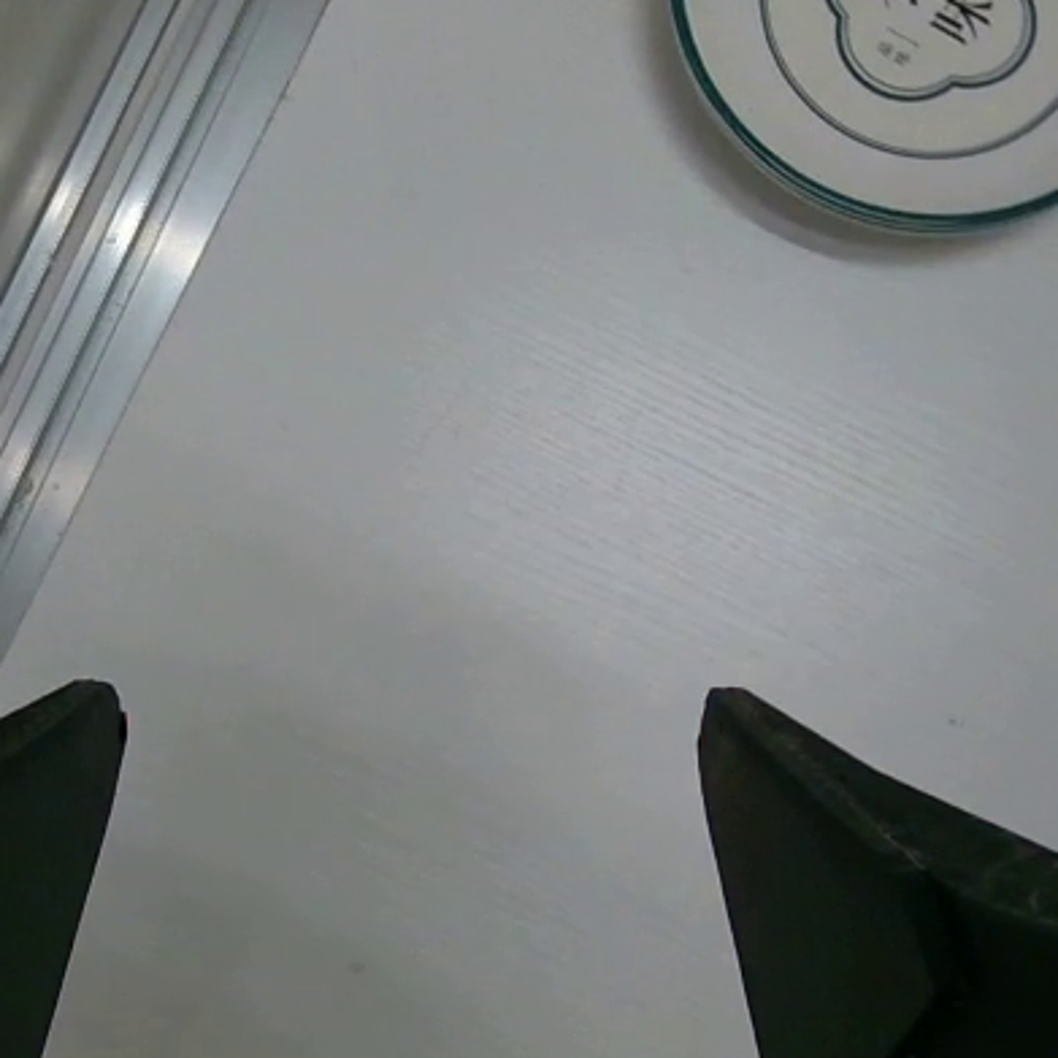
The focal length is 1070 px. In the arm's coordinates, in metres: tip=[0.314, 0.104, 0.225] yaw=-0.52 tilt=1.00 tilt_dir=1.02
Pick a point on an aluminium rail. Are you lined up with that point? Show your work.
Aluminium rail: pixel (58, 404)
Going straight down, the gripper lands at: (409, 710)
Offset right in the image ≈ -0.125 m
Offset up in the image ≈ 0.108 m
Image right, in the arm's axes = (cos(yaw), sin(yaw)) = (cos(-0.52), sin(-0.52)) = (0.868, -0.497)
Image up, in the arm's axes = (-sin(yaw), cos(yaw)) = (0.497, 0.868)
Move = offset right · image right + offset up · image up = -0.125 · (0.868, -0.497) + 0.108 · (0.497, 0.868) = (-0.055, 0.156) m
New position = tip + move = (0.314, 0.104) + (-0.055, 0.156) = (0.259, 0.260) m
Distance to move = √((-0.055)² + 0.156²) = 0.165 m
Lined up (within 0.02 m)? 0.165 ≥ 0.02, so no
